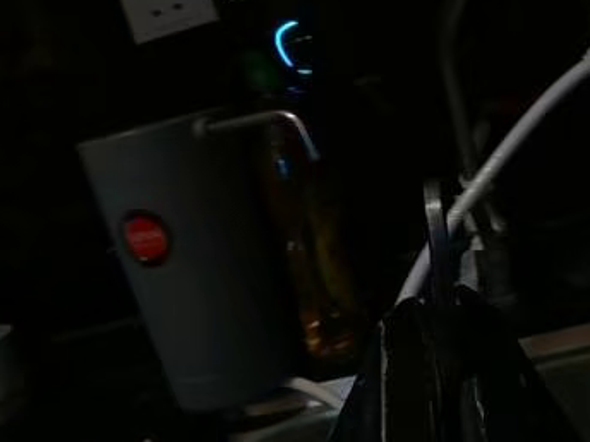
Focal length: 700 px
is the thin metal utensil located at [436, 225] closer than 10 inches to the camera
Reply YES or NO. YES
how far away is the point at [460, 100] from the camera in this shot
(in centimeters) 56.6 centimeters
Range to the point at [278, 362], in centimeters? 60.2 centimeters
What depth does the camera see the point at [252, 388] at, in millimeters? 590 millimeters
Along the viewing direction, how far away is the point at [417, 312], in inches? 3.6 inches
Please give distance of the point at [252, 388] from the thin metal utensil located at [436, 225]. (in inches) 19.8 inches
